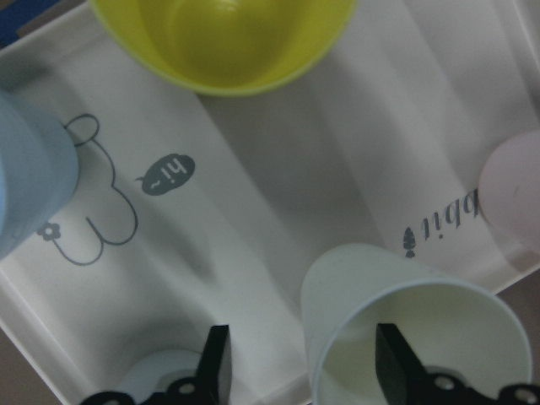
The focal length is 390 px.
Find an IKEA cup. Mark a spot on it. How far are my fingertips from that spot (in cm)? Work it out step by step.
Where the fingertips would meet: at (302, 344), depth ≈ 16.0 cm
IKEA cup: at (458, 328), depth ≈ 18.7 cm
Ahead = object depth − fingertip depth = 18.7 − 16.0 = 2.7 cm
Right of the fingertips ≈ 7.7 cm
Down from the fingertips ≈ 0.2 cm
Total distance = √(ahead² + right² + down²) = √(2.7² + 7.7² + 0.2²) = 8.2 cm
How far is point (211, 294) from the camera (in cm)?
20.5
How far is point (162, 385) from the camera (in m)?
0.173
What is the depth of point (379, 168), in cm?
20.3
